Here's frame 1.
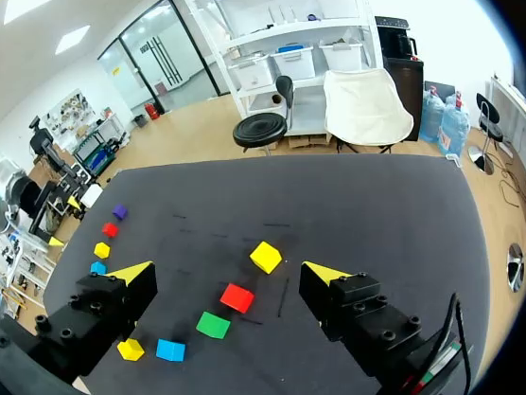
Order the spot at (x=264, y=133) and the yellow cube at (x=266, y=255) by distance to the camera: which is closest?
yellow cube at (x=266, y=255)

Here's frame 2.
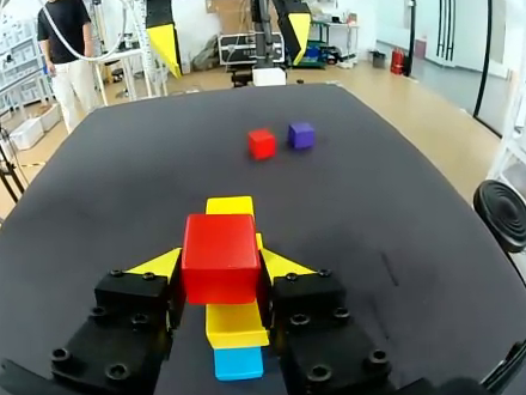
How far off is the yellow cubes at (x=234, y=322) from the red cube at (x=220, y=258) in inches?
1.6

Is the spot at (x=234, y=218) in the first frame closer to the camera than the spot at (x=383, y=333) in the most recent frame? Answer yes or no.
No

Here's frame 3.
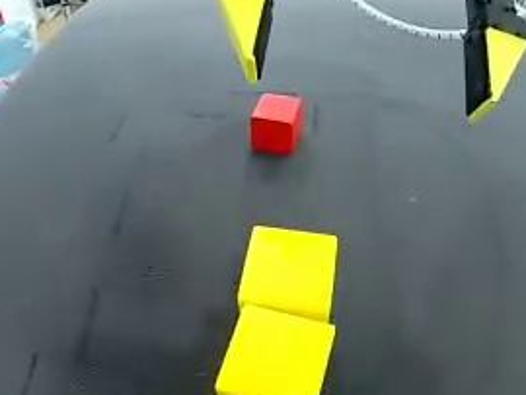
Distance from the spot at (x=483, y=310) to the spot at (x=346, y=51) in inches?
11.5

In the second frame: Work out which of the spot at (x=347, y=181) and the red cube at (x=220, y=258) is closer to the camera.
red cube at (x=220, y=258)

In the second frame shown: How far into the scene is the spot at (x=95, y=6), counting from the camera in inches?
98.3

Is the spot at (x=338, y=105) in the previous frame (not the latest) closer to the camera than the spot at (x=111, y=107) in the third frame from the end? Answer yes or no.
Yes

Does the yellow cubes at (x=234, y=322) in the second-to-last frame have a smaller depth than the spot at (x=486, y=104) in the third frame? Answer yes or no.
Yes

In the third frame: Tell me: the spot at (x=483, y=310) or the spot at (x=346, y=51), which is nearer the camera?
spot at (x=483, y=310)

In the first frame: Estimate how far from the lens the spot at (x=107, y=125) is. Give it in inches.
130.5

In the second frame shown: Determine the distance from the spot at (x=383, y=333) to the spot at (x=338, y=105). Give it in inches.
18.3

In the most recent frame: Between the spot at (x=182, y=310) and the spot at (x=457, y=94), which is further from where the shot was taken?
spot at (x=457, y=94)

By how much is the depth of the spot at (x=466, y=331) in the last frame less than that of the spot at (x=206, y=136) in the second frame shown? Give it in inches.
8.0

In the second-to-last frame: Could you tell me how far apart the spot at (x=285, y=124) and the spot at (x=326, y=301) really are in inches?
15.9

